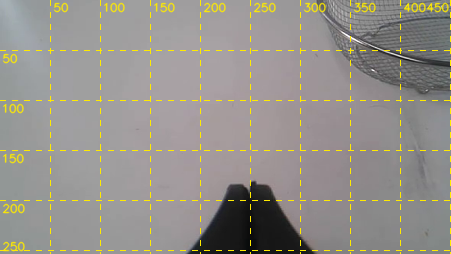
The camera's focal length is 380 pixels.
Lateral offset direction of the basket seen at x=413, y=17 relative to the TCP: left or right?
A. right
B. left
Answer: A. right
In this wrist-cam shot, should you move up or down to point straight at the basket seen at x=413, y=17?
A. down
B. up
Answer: B. up
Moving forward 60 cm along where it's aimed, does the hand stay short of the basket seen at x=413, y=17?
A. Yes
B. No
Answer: B. No
